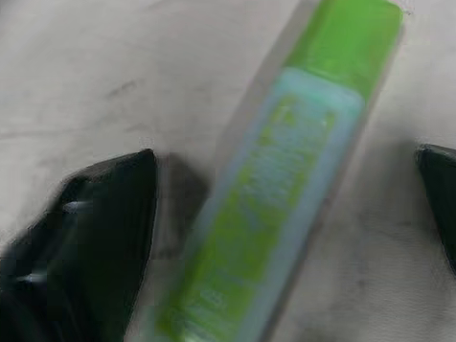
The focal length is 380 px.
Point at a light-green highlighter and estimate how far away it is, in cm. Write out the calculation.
Position in the image: (276, 178)
Endpoints: (233, 158), (323, 200)
Size in the image = sqrt((323 - 233)^2 + (200 - 158)^2) = 99 px
True size: about 2.4 cm
Depth = focal length * true size / size in the image = 380 * 2.4 / 99 = 9.2 cm
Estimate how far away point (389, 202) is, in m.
0.09
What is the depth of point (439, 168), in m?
0.09
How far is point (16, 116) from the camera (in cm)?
12.0
